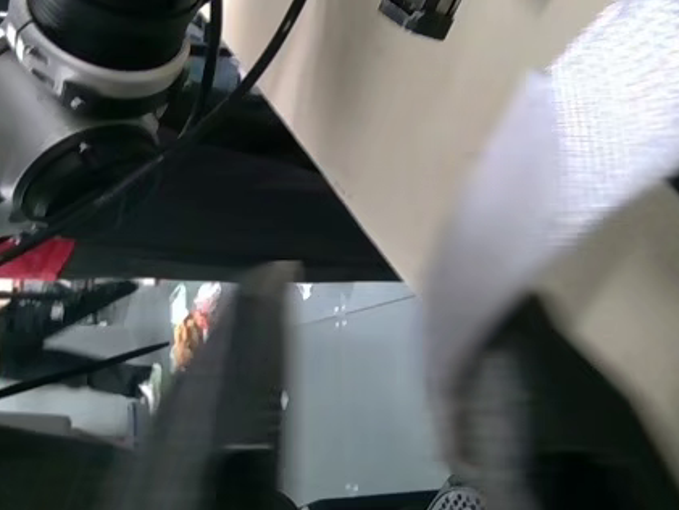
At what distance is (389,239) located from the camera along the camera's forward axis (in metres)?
0.22

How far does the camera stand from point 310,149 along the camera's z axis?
0.27 m

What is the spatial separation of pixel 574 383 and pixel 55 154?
0.703 ft

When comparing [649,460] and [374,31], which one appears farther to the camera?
[374,31]

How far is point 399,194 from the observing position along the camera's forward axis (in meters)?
0.21

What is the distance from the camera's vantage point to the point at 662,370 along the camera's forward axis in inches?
5.03

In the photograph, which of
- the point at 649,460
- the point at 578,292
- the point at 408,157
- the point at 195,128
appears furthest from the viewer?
the point at 195,128

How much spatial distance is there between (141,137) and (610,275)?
18.7 centimetres

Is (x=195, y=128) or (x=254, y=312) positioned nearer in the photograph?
(x=254, y=312)

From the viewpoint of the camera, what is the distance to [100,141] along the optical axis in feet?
0.79

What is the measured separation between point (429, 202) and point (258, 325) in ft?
0.42

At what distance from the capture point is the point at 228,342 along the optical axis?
75mm

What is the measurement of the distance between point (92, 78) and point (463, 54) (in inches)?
5.07

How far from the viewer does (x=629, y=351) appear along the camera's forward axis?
0.13 meters

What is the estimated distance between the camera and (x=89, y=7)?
20.0cm

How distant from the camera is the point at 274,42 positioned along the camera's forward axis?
278mm

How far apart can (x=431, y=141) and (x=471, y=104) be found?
21mm

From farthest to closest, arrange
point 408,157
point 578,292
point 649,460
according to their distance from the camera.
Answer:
point 408,157 > point 578,292 > point 649,460

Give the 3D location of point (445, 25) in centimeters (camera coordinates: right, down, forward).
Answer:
(2.3, -4.9, 13.5)

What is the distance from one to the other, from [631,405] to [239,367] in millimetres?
45

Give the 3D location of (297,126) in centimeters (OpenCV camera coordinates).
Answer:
(-1.9, -5.7, 27.9)

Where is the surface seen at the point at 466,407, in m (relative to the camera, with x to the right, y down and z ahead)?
(0.016, 0.019, 0.079)

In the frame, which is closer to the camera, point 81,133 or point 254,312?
point 254,312
